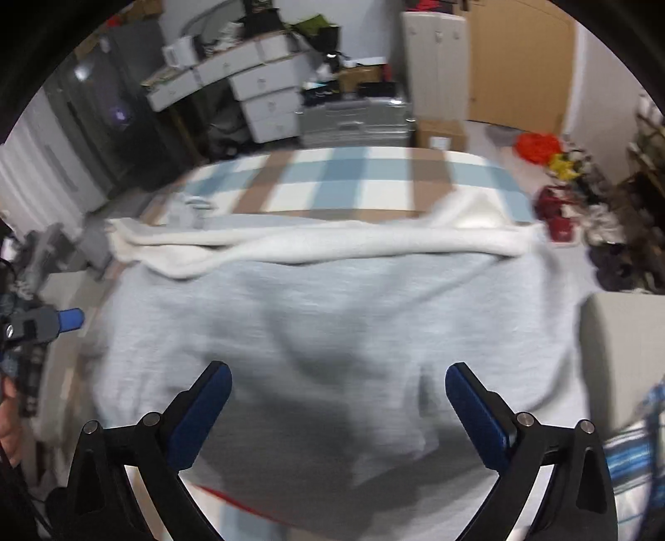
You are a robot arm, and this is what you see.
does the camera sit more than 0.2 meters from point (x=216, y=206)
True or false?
true
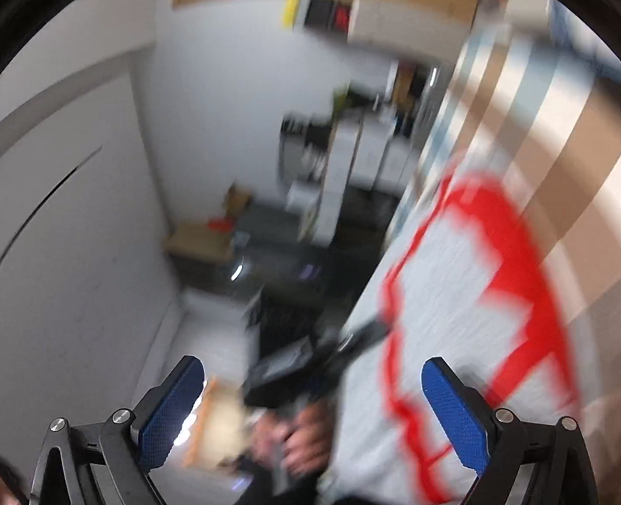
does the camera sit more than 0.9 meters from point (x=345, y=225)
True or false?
true
